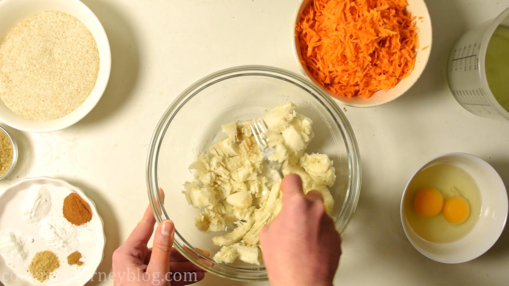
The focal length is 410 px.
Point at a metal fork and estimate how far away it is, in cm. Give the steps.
Pixel: (264, 145)
Edges: (254, 120), (281, 178)
Size in the image = sqrt((281 - 254)^2 + (178 - 120)^2) = 64 px
Actual size ≈ 7.5 cm
Depth = focal length * actual size / size in the image = 410 * 7.5 / 64 = 48.0 cm
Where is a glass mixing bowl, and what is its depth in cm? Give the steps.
Pixel: (206, 130)
Edges: (148, 191), (337, 107)
Size in the image = sqrt((337 - 148)^2 + (191 - 107)^2) = 207 px
Actual size ≈ 25.5 cm
Depth = focal length * actual size / size in the image = 410 * 25.5 / 207 = 50.5 cm
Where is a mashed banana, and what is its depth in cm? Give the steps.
Pixel: (251, 183)
Edges: (207, 230), (309, 119)
Size in the image = sqrt((309 - 207)^2 + (230 - 119)^2) = 151 px
Actual size ≈ 17.7 cm
Depth = focal length * actual size / size in the image = 410 * 17.7 / 151 = 48.1 cm
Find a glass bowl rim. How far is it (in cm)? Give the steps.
Pixel: (214, 80)
Edges: (153, 210), (342, 112)
Size in the image = sqrt((342 - 153)^2 + (210 - 112)^2) = 213 px
Actual size ≈ 24.9 cm
Depth = focal length * actual size / size in the image = 410 * 24.9 / 213 = 47.9 cm
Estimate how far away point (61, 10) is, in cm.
52.3
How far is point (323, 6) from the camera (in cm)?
47.0
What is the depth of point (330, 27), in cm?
46.1
